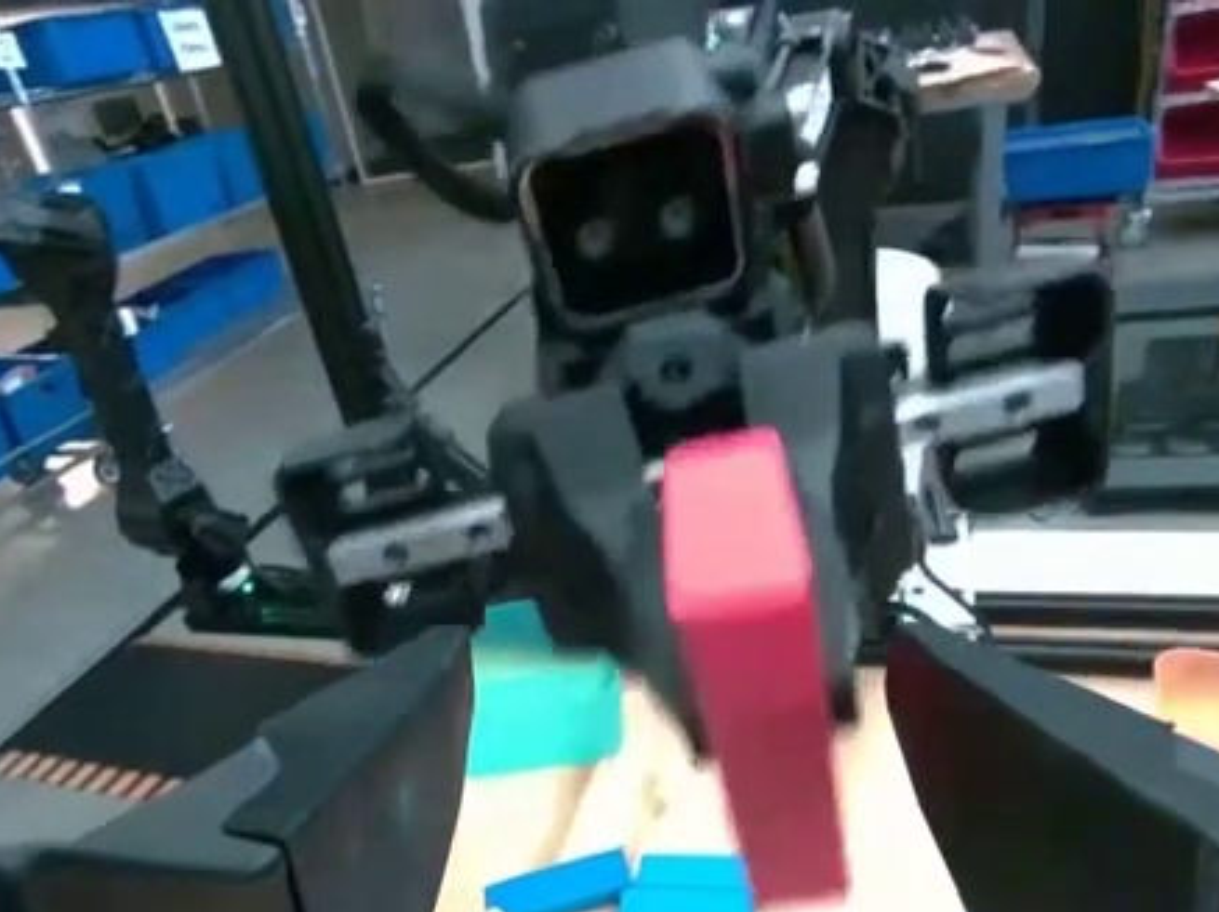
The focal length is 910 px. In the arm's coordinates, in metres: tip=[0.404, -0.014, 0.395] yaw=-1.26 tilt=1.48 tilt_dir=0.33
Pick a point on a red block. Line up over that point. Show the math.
Red block: at (760, 648)
Spot straight below the gripper: (686, 660)
Gap right in the picture ≈ 0.008 m
Gap up in the picture ≈ -0.005 m
Picture right, in the arm's axes = (cos(yaw), sin(yaw)) = (cos(-1.26), sin(-1.26)) = (0.306, -0.952)
Picture up, in the arm's axes = (-sin(yaw), cos(yaw)) = (0.952, 0.306)
Move = gap right × picture right + gap up × picture up = 0.008 × (0.306, -0.952) + (-0.005) × (0.952, 0.306) = (-0.002, -0.009) m
Goal = tip + move = (0.404, -0.014) + (-0.002, -0.009) = (0.402, -0.023) m
Length of the move = √((-0.002)² + (-0.009)²) = 0.009 m
Lined up already (within 0.02 m)? 0.009 < 0.02, so yes
